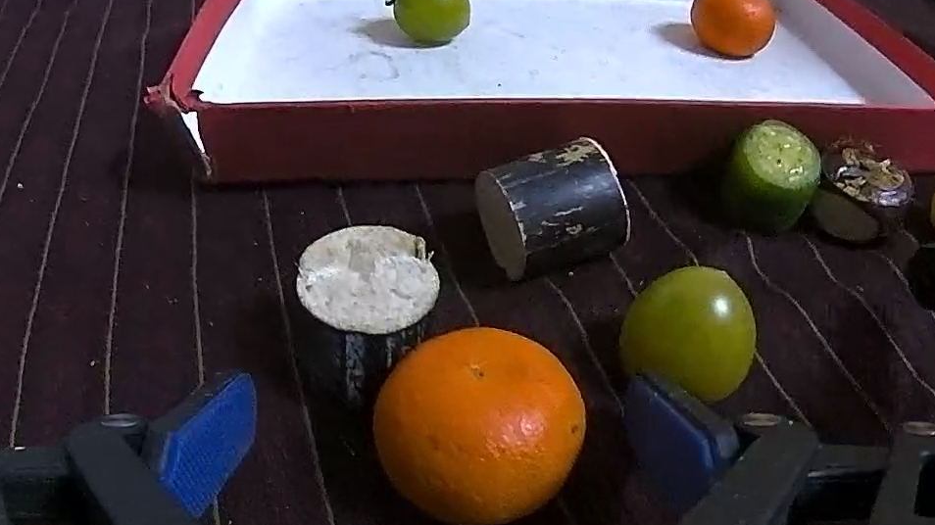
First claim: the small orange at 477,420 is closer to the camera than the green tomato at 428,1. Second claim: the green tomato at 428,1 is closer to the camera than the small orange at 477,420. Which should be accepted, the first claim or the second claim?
the first claim

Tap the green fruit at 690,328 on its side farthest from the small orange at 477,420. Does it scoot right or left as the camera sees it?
left

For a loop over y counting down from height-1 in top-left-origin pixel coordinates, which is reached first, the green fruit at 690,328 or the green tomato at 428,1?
the green fruit

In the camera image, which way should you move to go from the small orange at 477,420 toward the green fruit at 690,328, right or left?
right

